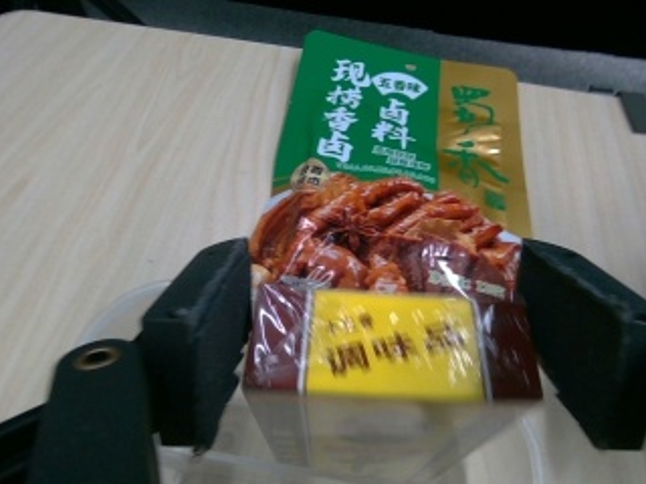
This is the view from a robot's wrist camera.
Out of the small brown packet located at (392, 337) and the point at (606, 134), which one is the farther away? the point at (606, 134)
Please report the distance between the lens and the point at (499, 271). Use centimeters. about 23.8 cm
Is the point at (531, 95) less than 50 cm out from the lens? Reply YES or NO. YES
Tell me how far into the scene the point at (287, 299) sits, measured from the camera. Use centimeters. about 8.7 cm
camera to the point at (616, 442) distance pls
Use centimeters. about 6.9 cm
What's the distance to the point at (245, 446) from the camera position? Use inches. about 7.6 in
